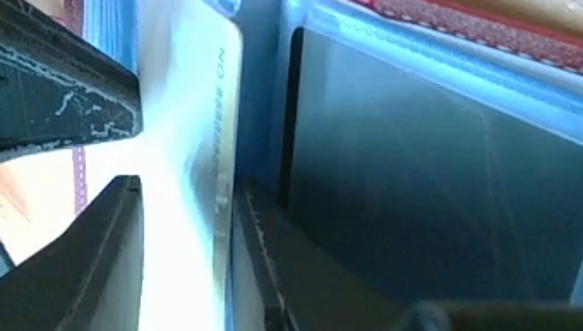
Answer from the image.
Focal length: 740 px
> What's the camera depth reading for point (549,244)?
The distance from the camera to point (549,244) comes out to 0.105 m.
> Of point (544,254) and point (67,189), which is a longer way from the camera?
Seen from the camera, of point (544,254) and point (67,189) the further one is point (67,189).
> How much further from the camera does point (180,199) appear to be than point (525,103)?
From the viewpoint, point (180,199) is farther than point (525,103) by approximately 0.059 m.
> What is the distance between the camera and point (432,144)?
Point (432,144) has a depth from the camera of 0.116 m.
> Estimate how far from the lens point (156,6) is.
The camera is separated from point (156,6) by 0.152 m.
